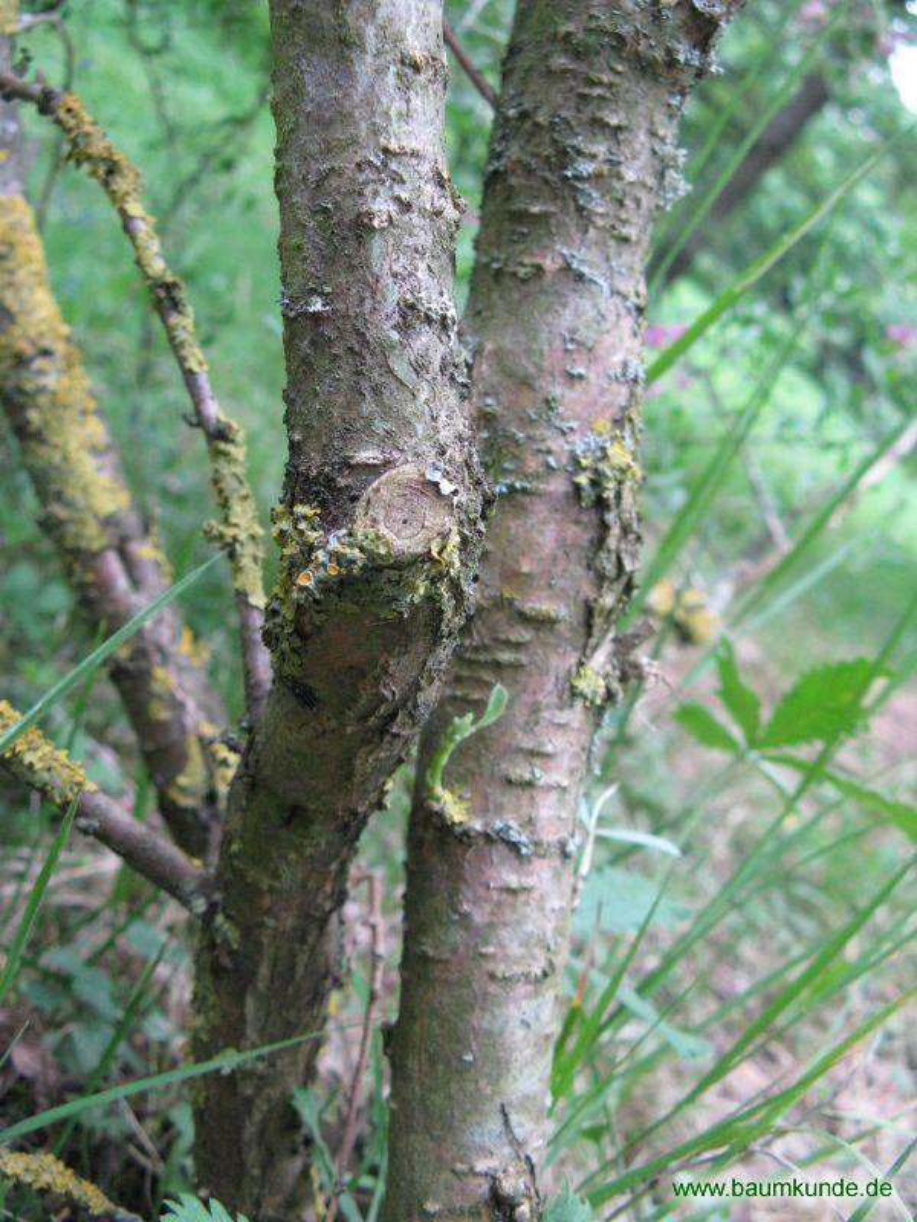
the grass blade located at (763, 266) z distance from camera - 46.1 cm
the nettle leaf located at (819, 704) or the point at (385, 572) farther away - the nettle leaf located at (819, 704)
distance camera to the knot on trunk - 35.4 cm
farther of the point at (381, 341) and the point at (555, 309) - the point at (555, 309)
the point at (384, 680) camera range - 37.7 cm
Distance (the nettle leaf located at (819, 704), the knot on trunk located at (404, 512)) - 23.1 cm
